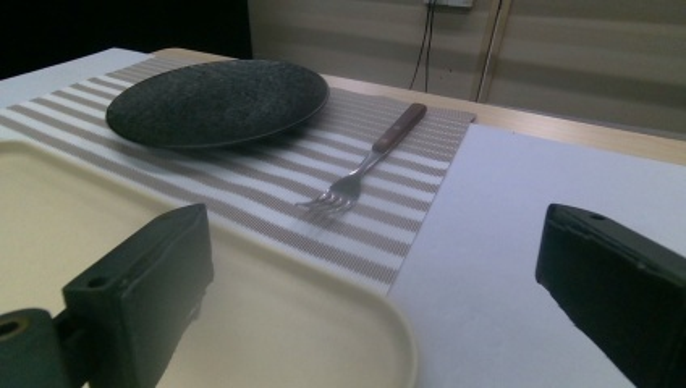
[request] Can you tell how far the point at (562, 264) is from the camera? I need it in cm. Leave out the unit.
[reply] 8.1
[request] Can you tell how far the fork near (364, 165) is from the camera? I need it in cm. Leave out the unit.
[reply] 28.2
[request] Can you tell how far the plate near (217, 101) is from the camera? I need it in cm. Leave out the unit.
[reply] 36.7
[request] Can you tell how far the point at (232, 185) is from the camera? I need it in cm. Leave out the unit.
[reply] 26.2
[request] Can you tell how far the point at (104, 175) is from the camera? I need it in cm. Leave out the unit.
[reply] 25.4
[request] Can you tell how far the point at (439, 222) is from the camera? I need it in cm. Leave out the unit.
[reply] 22.9
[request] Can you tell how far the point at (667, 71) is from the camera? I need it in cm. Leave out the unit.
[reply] 111.6
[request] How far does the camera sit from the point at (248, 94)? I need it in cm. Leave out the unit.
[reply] 37.8
